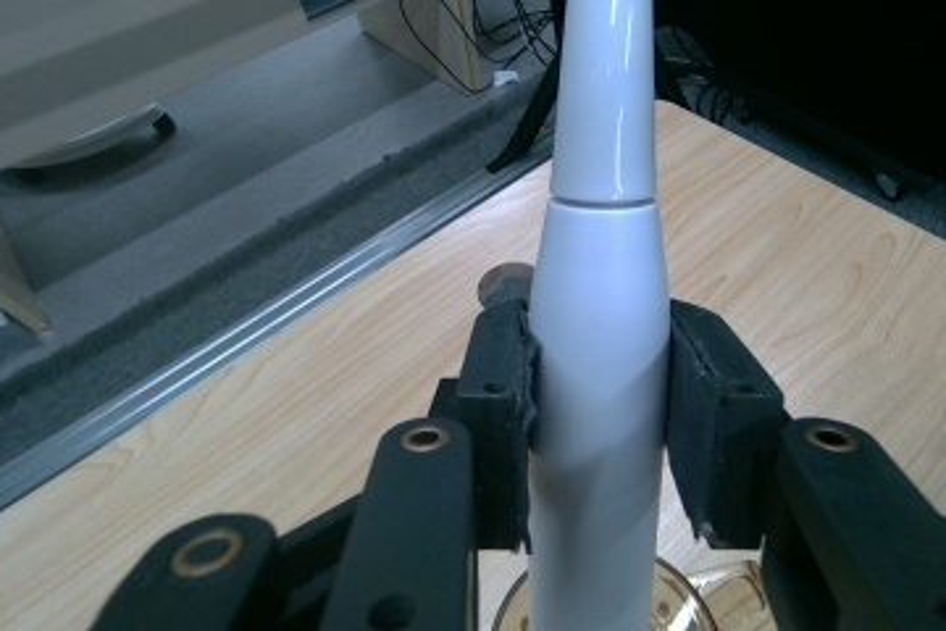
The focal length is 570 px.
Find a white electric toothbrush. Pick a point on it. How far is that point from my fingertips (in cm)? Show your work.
Where the fingertips would meet: at (584, 353), depth ≈ 11.4 cm
White electric toothbrush: at (600, 282), depth ≈ 8.7 cm
Forward = object depth − fingertip depth = 8.7 − 11.4 = -2.7 cm
Right of the fingertips ≈ 0.0 cm
Down from the fingertips ≈ -1.3 cm
Total distance = √(forward² + right² + down²) = √((-2.7)² + 0.0² + (-1.3)²) = 3.0 cm
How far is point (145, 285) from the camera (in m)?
1.255
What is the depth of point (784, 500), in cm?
7.2
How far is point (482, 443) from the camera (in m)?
0.076
